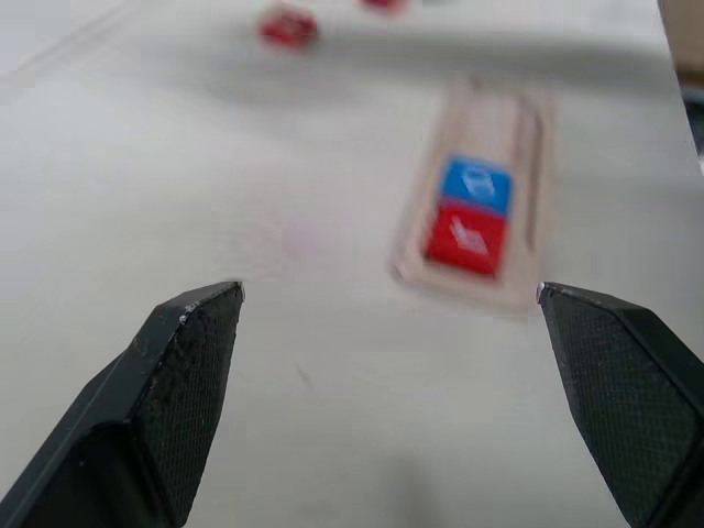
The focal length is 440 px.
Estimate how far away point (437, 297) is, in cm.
17.5
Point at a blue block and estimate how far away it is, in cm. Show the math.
Position in the image: (480, 184)
Endpoints: (445, 173), (511, 195)
Apparent span = sqrt((511 - 445)^2 + (195 - 173)^2) = 70 px
Real span: about 3.3 cm
Depth = focal length * real span / apparent span = 440 * 3.3 / 70 = 20.7 cm
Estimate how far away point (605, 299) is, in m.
0.084
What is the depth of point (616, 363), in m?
0.072
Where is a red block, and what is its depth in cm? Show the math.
Position in the image: (468, 237)
Endpoints: (432, 228), (501, 249)
Apparent span = sqrt((501 - 432)^2 + (249 - 228)^2) = 72 px
Real span: about 3.1 cm
Depth = focal length * real span / apparent span = 440 * 3.1 / 72 = 18.9 cm
